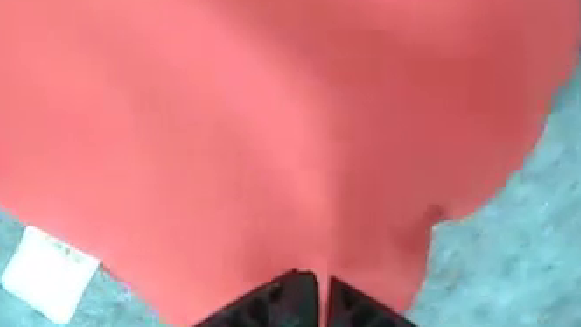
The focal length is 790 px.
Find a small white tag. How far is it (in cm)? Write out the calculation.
Position in the image: (51, 271)
Opposite edges: (10, 257), (82, 293)
Apparent span = √((82 − 10)² + (293 − 257)²) = 80 px
Actual span ≈ 1.9 cm
Distance from the camera = focal length × actual span / apparent span = 790 × 1.9 / 80 = 18.8 cm
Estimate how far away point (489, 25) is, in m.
0.143
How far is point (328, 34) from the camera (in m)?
0.144
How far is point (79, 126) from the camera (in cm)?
15.9
